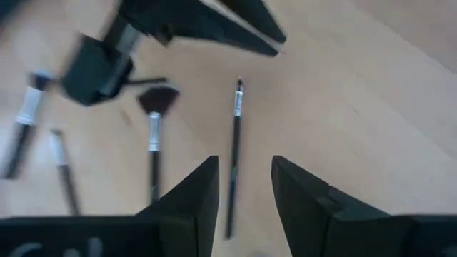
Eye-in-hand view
Prompt: If the left and right halves of the photo were swapped, would the silver ferrule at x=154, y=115 end up in the right half?
Response: yes

Prompt: Would it be wrong to say the silver ferrule is in the left half of the picture?
Response: no

